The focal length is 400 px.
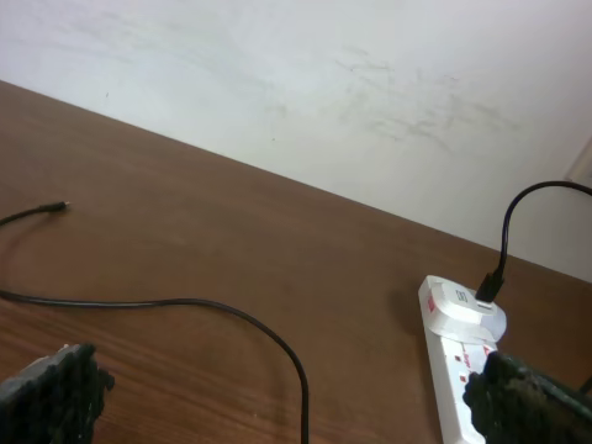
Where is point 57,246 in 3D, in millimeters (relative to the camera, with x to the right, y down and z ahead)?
(-212, 21, 351)

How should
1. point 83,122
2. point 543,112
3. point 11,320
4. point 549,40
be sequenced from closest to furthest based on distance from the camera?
point 11,320
point 549,40
point 543,112
point 83,122

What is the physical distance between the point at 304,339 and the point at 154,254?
0.16 m

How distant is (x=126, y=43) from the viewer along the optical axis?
22.51 inches

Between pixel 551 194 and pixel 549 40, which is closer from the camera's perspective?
pixel 549 40

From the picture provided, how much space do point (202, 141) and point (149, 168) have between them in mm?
123

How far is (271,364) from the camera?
0.31m

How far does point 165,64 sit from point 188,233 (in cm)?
29.5

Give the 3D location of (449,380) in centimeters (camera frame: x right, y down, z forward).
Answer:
(12.2, 12.6, 31.9)

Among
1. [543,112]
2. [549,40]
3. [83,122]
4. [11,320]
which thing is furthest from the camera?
[83,122]

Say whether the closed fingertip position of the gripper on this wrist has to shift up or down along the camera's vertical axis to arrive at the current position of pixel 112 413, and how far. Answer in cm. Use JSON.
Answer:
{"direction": "down", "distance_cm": 8.3}

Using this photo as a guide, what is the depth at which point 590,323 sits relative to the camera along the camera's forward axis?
0.53m

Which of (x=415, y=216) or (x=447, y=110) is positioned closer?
(x=447, y=110)

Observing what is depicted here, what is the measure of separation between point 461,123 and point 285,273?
13.37 inches

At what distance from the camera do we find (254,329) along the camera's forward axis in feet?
1.11

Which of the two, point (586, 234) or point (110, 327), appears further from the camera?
point (586, 234)

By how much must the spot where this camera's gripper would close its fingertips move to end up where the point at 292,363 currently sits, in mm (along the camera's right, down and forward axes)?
(-1, 78, 225)

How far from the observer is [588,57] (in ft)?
1.65

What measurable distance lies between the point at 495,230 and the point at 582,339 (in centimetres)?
19.5

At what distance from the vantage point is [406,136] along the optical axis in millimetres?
579

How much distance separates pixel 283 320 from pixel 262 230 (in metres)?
0.15

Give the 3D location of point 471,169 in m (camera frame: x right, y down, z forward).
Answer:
(0.258, -0.077, 0.588)

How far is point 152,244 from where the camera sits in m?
0.39

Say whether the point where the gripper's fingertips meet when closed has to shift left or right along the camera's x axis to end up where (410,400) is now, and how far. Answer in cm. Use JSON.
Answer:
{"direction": "right", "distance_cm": 9.3}

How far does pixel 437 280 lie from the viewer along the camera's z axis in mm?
427

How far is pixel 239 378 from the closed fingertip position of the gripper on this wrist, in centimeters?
21.7

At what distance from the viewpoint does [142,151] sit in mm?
561
